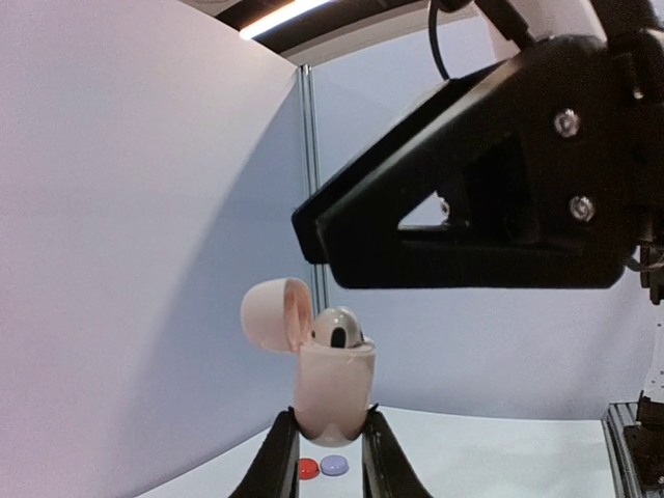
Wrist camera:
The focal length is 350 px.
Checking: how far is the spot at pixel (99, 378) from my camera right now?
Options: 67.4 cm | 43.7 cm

43.7 cm

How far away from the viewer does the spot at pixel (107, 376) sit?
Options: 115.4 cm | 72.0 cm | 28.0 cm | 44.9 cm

44.9 cm

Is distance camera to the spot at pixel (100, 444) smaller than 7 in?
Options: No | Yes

No

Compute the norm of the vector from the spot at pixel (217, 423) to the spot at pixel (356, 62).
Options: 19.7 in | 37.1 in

37.1 in

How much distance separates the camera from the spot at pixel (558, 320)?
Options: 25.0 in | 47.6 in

25.0 in

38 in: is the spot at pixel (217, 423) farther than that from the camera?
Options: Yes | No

No

